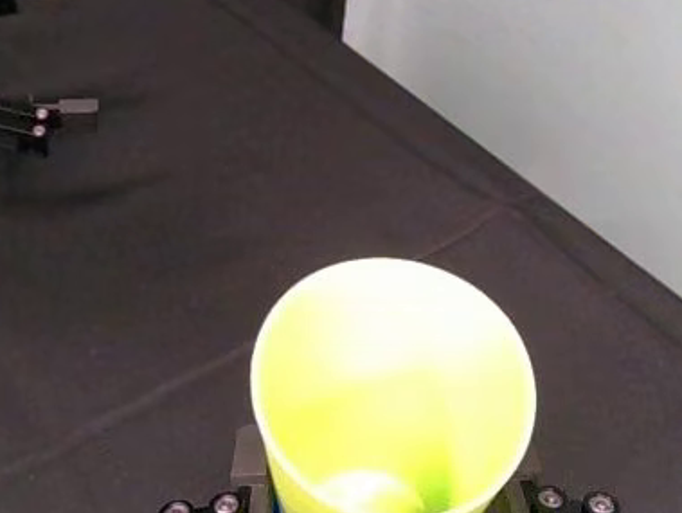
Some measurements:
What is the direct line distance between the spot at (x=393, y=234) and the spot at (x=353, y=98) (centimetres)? Approximately 15.1cm
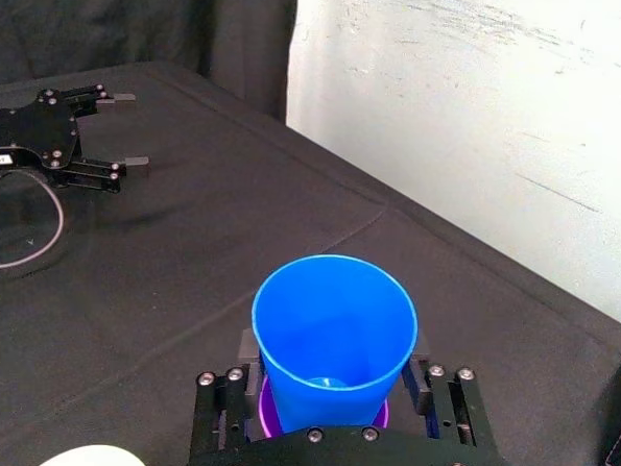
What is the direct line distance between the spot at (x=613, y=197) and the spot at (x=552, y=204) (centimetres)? Approximately 7.9cm
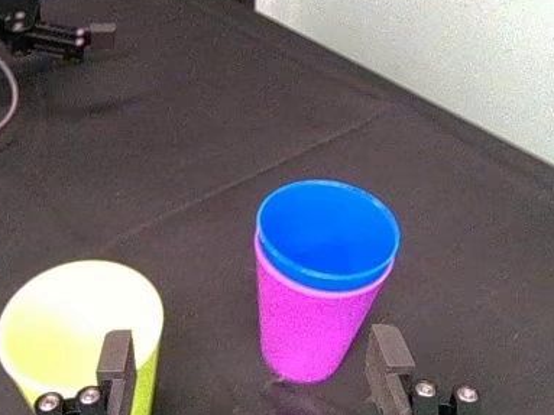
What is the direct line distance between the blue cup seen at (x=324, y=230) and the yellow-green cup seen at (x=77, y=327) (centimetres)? Approximately 13.0cm
